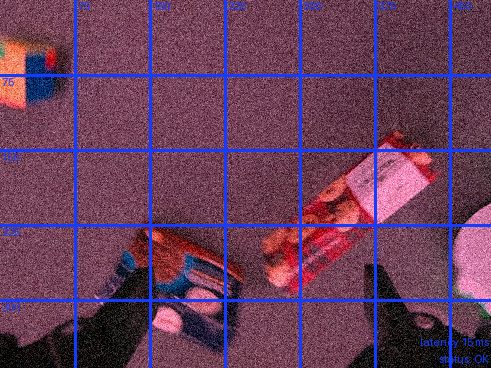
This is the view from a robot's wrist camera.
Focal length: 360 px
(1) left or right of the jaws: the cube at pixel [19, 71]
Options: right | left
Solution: left
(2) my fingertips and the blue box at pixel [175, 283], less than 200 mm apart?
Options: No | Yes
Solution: No
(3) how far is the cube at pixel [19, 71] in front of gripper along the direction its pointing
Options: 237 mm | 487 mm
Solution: 237 mm
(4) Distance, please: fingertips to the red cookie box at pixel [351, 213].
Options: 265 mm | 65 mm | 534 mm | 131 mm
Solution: 265 mm
